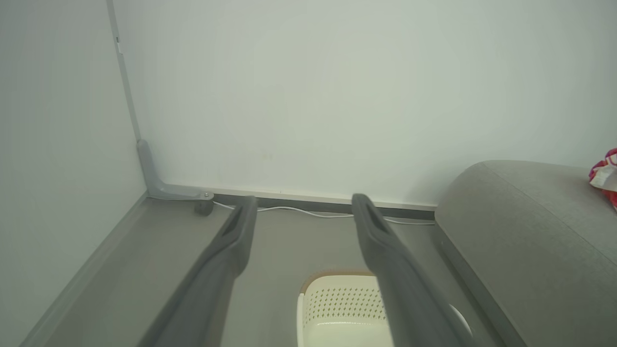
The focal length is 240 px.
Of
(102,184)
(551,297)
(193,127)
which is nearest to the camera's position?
(551,297)

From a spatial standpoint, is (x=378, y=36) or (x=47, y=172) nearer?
(x=47, y=172)

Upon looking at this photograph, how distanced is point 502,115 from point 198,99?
93.2 cm

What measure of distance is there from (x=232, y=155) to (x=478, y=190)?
731 mm

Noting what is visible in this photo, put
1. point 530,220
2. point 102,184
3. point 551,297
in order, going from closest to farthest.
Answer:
point 551,297, point 530,220, point 102,184

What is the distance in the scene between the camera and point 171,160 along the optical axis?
2.591ft

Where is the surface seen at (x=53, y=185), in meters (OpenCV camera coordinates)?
(-0.497, 0.022, 0.442)

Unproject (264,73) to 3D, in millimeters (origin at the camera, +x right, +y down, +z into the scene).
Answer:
(-119, -274, 665)

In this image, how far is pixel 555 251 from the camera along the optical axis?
16.44 inches

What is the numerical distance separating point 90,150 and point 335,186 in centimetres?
69.4

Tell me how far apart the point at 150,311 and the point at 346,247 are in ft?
1.83

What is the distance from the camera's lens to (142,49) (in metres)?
0.61

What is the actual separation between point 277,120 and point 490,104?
0.66 meters

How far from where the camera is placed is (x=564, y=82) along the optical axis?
681 mm

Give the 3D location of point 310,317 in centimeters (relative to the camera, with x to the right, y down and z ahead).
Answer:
(0.6, 32.7, 52.2)

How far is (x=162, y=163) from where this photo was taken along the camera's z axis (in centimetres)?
79.4

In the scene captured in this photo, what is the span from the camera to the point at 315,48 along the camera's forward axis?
63.8cm

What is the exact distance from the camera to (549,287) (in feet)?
1.35

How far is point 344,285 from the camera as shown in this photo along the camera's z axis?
1.663 feet

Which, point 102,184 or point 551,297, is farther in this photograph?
point 102,184

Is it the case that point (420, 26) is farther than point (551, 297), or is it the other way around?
point (420, 26)

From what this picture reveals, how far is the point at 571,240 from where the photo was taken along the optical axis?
40.4 cm

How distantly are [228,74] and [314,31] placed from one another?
0.26 metres
